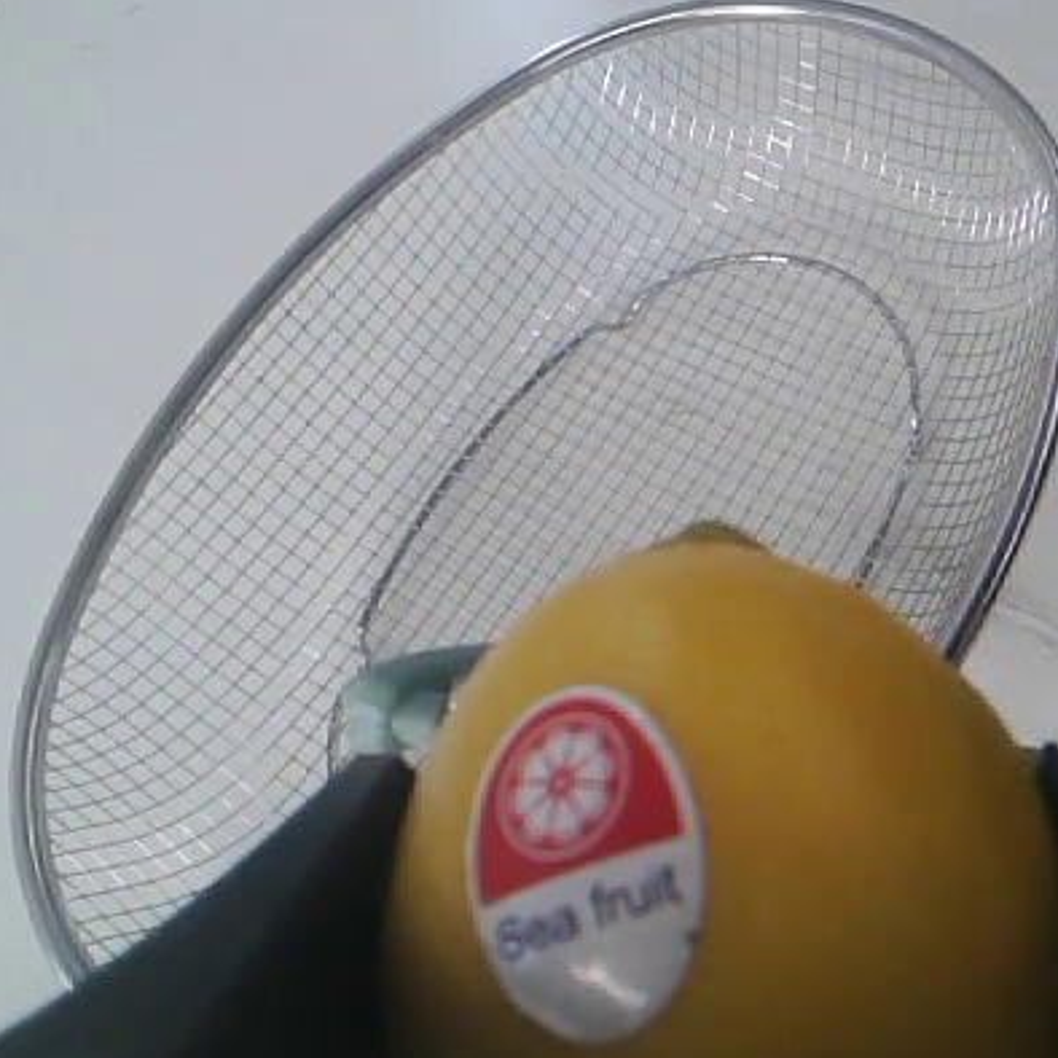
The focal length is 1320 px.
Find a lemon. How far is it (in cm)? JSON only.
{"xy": [729, 892], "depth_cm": 8.7}
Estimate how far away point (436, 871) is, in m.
0.096
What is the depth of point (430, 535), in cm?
38.3
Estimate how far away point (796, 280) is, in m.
0.400
